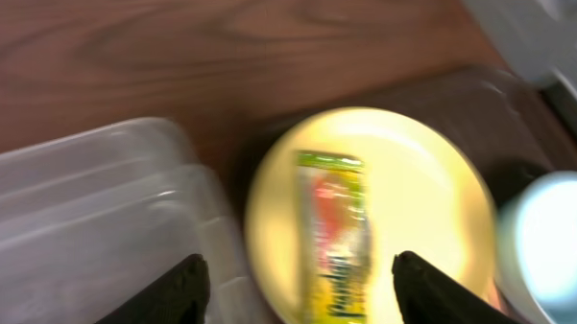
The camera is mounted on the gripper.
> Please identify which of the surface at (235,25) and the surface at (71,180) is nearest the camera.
The surface at (71,180)
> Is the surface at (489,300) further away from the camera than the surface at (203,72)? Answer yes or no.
No
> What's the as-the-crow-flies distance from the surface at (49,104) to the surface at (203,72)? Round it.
0.13 m
